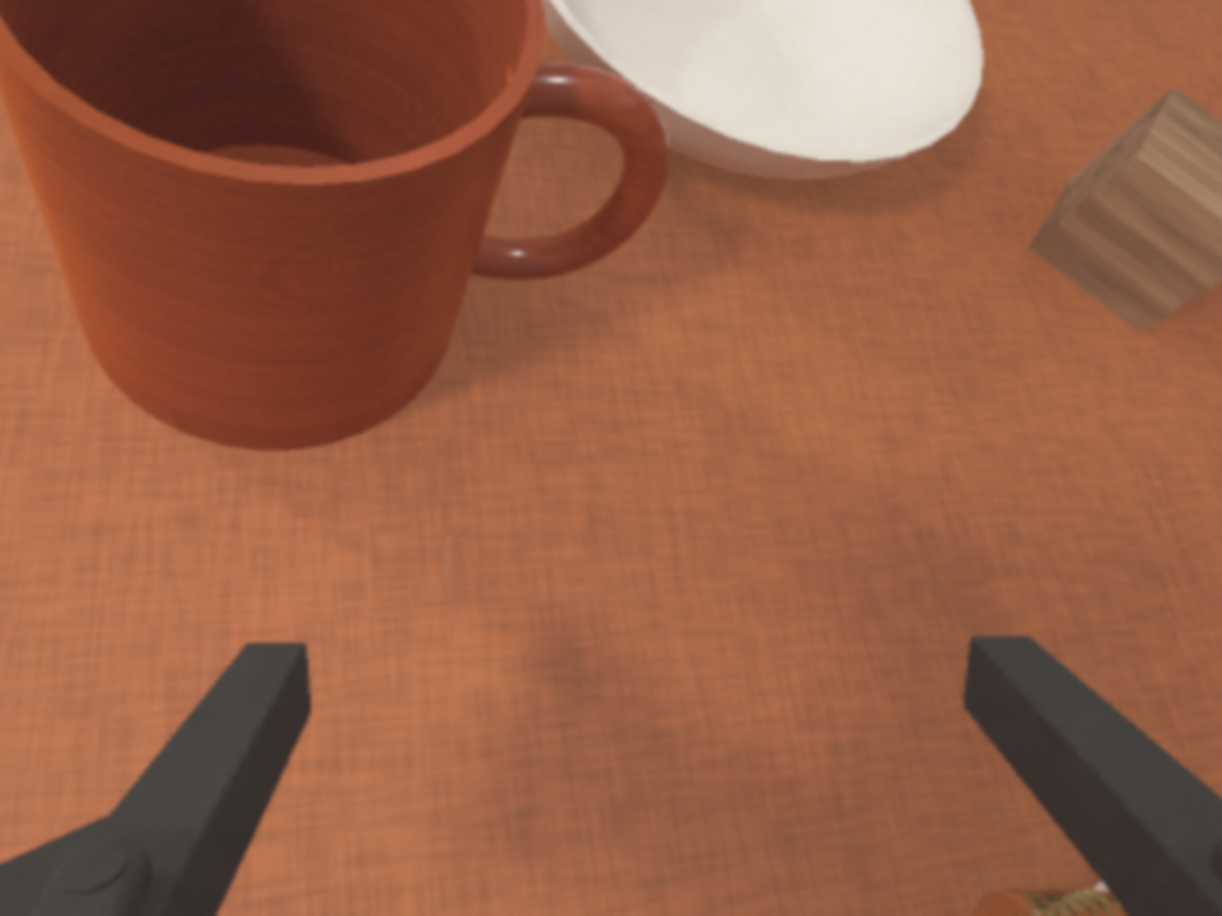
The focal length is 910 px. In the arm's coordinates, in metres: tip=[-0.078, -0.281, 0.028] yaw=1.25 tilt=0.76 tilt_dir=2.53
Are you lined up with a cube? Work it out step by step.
Cube: at (1155, 212)
Going straight down, the gripper lands at: (493, 759)
Error right in the picture ≈ 0.193 m
Error up in the picture ≈ 0.156 m
Picture right, in the arm's axes = (cos(yaw), sin(yaw)) = (cos(1.25), sin(1.25)) = (0.315, 0.949)
Picture up, in the arm's axes = (-sin(yaw), cos(yaw)) = (-0.949, 0.315)
Move = error right * picture right + error up * picture up = 0.193 * (0.315, 0.949) + 0.156 * (-0.949, 0.315) = (-0.087, 0.232) m
Target = tip + move = (-0.078, -0.281) + (-0.087, 0.232) = (-0.165, -0.049) m
Length of the move = sqrt((-0.087)^2 + 0.232^2) = 0.248 m
Lined up (within 0.02 m)? 0.248 >= 0.02, so no
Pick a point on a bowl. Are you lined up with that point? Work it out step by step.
Bowl: at (760, 17)
Going straight down, the gripper lands at: (493, 759)
Error right in the picture ≈ 0.088 m
Error up in the picture ≈ 0.244 m
Picture right, in the arm's axes = (cos(yaw), sin(yaw)) = (cos(1.25), sin(1.25)) = (0.315, 0.949)
Picture up, in the arm's axes = (-sin(yaw), cos(yaw)) = (-0.949, 0.315)
Move = error right * picture right + error up * picture up = 0.088 * (0.315, 0.949) + 0.244 * (-0.949, 0.315) = (-0.204, 0.160) m
Target = tip + move = (-0.078, -0.281) + (-0.204, 0.160) = (-0.282, -0.121) m
Length of the move = sqrt((-0.204)^2 + 0.160^2) = 0.259 m
Lined up (within 0.02 m)? 0.259 >= 0.02, so no
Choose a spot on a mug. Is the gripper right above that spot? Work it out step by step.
Mug: at (296, 79)
Going straight down, the gripper lands at: (493, 759)
Error right in the picture ≈ -0.058 m
Error up in the picture ≈ 0.148 m
Picture right, in the arm's axes = (cos(yaw), sin(yaw)) = (cos(1.25), sin(1.25)) = (0.315, 0.949)
Picture up, in the arm's axes = (-sin(yaw), cos(yaw)) = (-0.949, 0.315)
Move = error right * picture right + error up * picture up = -0.058 * (0.315, 0.949) + 0.148 * (-0.949, 0.315) = (-0.159, -0.008) m
Target = tip + move = (-0.078, -0.281) + (-0.159, -0.008) = (-0.237, -0.289) m
Length of the move = sqrt((-0.159)^2 + (-0.008)^2) = 0.159 m
Lined up (within 0.02 m)? 0.159 >= 0.02, so no
